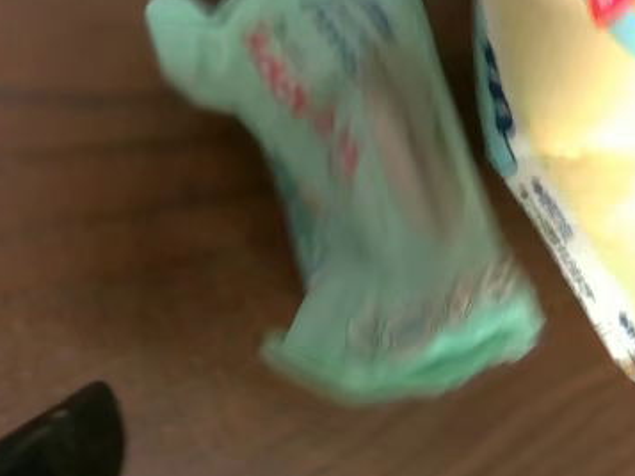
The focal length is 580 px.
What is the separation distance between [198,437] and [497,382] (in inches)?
3.43

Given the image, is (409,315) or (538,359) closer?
(409,315)

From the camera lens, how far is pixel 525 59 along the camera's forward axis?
4.99 inches

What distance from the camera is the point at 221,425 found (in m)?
0.162

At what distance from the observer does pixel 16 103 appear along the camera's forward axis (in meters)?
0.162

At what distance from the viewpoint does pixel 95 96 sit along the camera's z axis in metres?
0.165

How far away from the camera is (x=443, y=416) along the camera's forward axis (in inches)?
6.67

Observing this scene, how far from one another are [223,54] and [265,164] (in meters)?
0.038

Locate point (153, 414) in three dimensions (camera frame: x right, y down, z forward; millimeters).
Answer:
(-42, 47, 160)

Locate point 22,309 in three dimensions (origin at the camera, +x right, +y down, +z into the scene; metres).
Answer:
(-0.075, 0.018, 0.159)

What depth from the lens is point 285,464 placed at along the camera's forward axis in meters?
0.163

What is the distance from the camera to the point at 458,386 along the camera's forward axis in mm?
171

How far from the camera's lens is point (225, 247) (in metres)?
0.166

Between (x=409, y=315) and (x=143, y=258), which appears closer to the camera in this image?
(x=409, y=315)

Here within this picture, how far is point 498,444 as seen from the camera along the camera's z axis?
17.1 centimetres

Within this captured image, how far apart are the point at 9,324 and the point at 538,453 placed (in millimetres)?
152

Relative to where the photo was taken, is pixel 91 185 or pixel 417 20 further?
pixel 91 185

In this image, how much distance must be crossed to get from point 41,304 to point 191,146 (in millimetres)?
57

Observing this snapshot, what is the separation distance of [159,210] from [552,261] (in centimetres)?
12.0

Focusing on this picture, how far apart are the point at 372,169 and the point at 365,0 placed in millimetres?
42

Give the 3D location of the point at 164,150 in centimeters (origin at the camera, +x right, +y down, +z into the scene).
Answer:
(-4.2, -2.5, 16.6)
